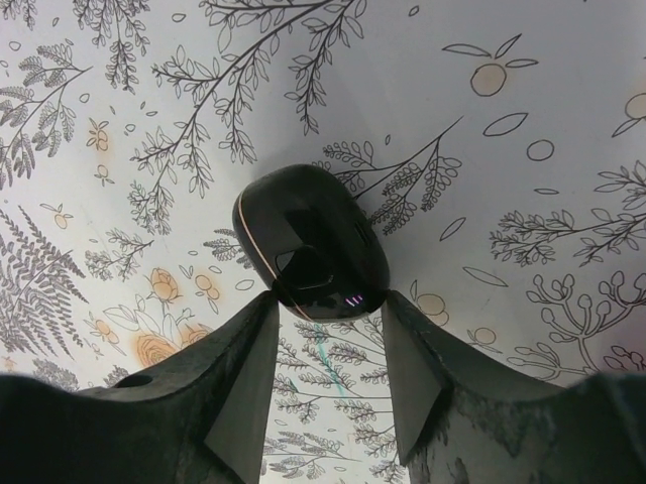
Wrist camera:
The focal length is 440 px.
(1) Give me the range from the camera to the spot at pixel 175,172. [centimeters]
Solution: Around 17.1 centimeters.
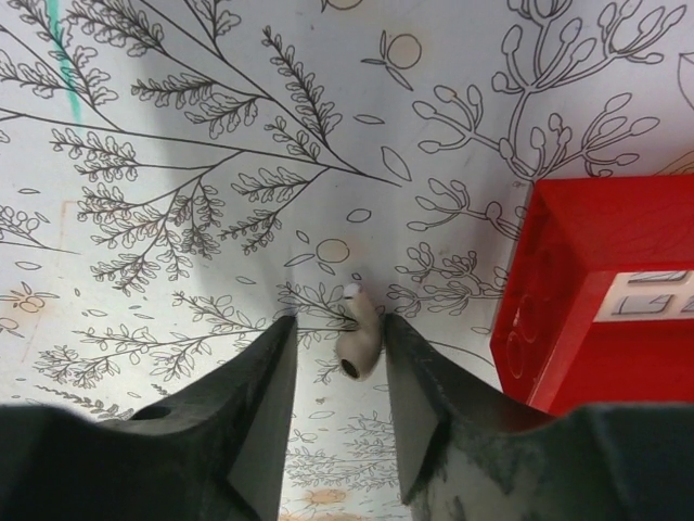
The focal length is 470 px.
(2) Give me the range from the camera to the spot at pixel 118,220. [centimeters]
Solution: Around 12.1 centimeters.
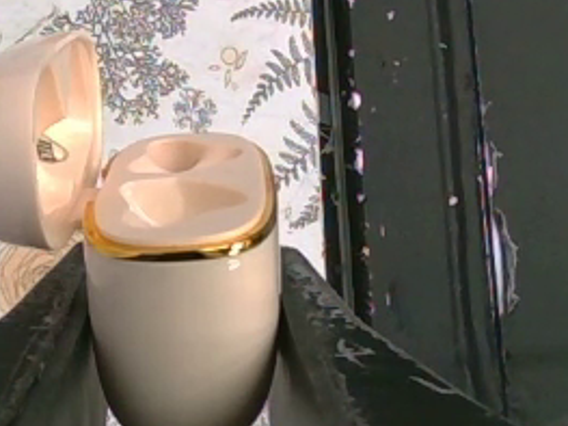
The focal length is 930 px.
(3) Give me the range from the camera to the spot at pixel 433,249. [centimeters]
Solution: Around 40.5 centimeters.
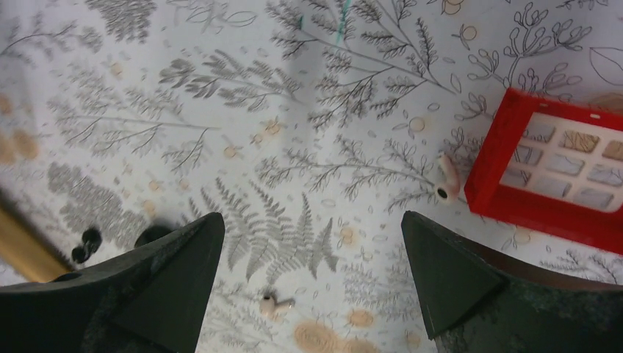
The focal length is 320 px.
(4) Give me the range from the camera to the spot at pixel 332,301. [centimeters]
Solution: Around 26.9 centimeters.
